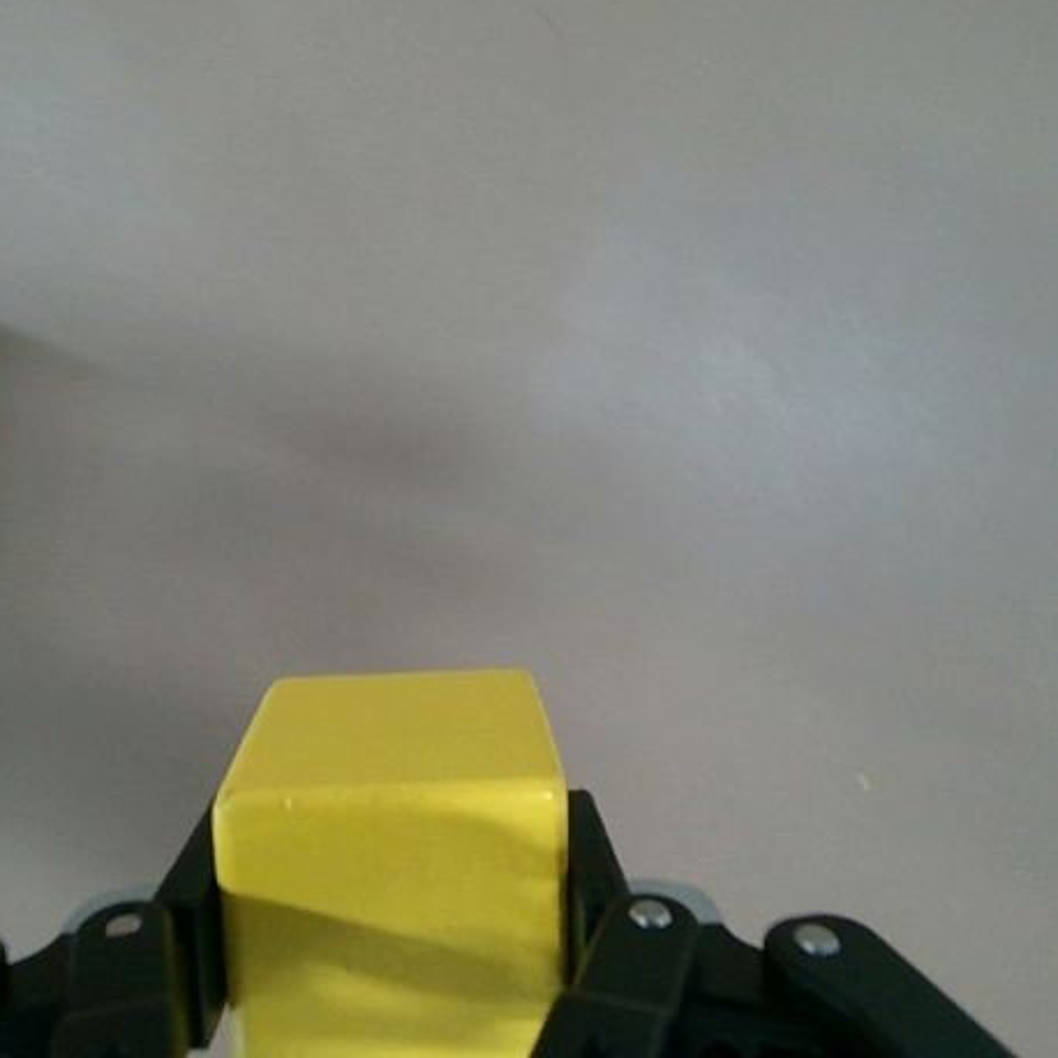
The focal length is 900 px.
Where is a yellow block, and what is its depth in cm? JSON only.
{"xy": [389, 821], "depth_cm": 12.4}
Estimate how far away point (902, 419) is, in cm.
42.6
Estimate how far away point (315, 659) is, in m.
0.484
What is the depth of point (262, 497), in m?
0.476
